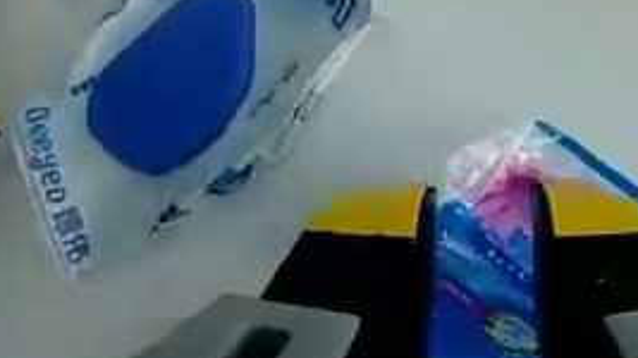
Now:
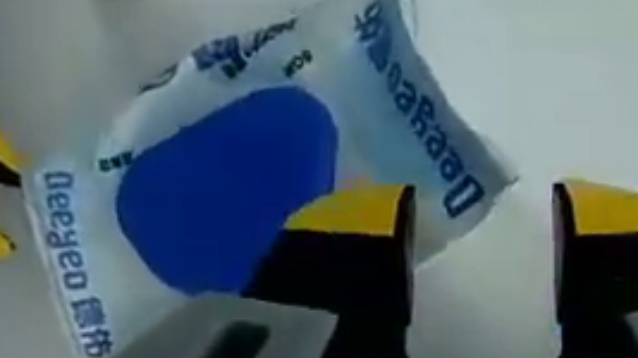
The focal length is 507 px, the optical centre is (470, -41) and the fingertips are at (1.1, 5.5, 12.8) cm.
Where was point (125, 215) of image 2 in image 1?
[95, 125]
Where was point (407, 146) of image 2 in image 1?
out of view
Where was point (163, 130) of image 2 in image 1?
[121, 44]
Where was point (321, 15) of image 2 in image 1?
out of view
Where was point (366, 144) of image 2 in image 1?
[275, 5]
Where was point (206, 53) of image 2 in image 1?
out of view
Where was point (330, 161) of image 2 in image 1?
[251, 30]
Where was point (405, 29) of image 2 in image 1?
out of view
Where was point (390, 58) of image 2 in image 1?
out of view
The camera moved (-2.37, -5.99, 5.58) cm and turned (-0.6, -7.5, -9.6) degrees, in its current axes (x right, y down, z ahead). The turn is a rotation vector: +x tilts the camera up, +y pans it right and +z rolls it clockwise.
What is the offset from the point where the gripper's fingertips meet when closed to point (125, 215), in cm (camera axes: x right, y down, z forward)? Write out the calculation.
Same point in image 1: (95, 125)
Lens distortion: too large to triangulate
Depth ≈ 15.6 cm
Right of the camera ≈ -14.6 cm
Down from the camera ≈ 10.9 cm
From the fingertips = (right, down, depth) - fingertips = (-14.6, 10.9, 15.6) - (1.1, 5.5, 12.8) = (-15.7, 5.4, 2.8) cm
Between the fingers? no
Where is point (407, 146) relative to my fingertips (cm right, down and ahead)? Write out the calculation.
Same point in image 1: out of view, so can't triangulate
Depth ≈ 16.0 cm
Right of the camera ≈ -2.1 cm
Down from the camera ≈ 6.3 cm
From the fingertips = (right, down, depth) - fingertips = (-2.1, 6.3, 16.0) - (1.1, 5.5, 12.8) = (-3.2, 0.8, 3.2) cm
Between the fingers? no
